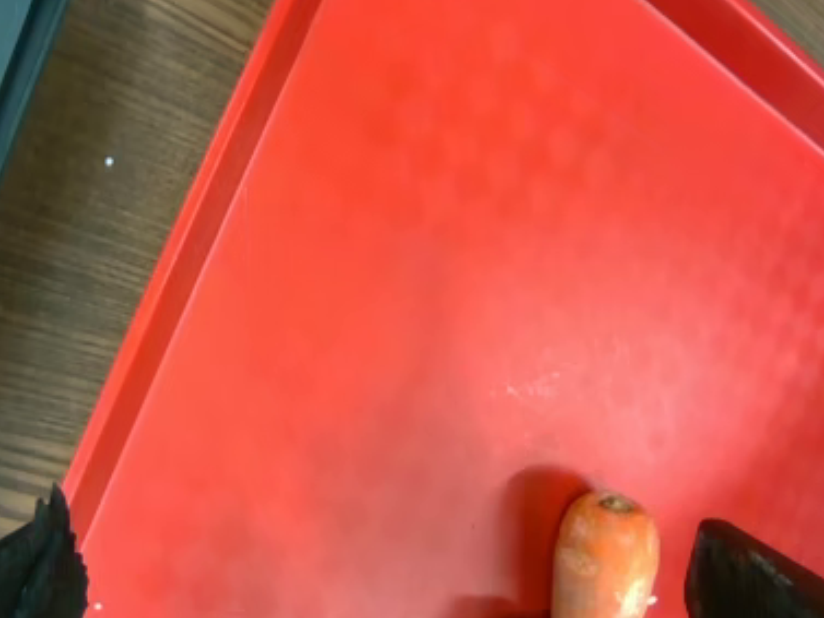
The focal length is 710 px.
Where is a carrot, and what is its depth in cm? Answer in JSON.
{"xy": [606, 551], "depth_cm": 24.1}
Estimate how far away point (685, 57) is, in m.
0.250
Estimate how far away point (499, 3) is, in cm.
21.9
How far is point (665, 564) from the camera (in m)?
0.294
